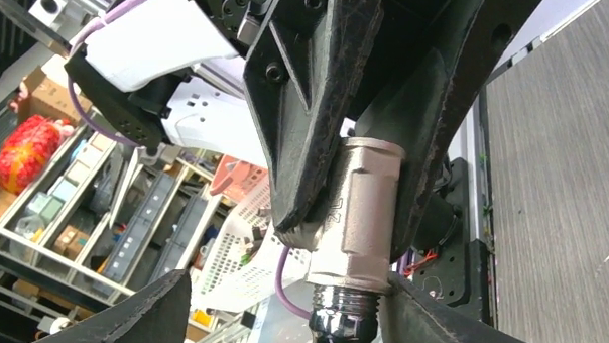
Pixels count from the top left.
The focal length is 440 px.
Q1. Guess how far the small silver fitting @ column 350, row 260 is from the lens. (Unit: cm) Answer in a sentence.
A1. Looking through the camera, the small silver fitting @ column 350, row 260 is about 11.4 centimetres away.

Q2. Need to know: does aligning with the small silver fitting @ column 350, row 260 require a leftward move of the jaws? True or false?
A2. false

